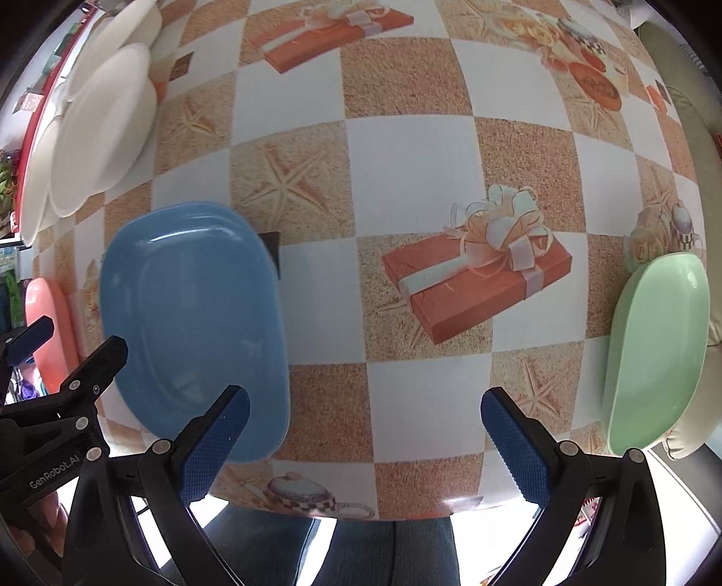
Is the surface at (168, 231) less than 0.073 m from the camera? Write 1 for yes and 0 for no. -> 0
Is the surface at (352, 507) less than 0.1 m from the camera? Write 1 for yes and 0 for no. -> 0
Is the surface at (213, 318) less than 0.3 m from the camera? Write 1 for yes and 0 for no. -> 1
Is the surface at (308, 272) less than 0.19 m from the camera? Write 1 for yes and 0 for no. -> 1
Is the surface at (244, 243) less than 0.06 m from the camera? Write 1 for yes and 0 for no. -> 0
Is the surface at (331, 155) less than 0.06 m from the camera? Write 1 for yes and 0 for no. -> 0
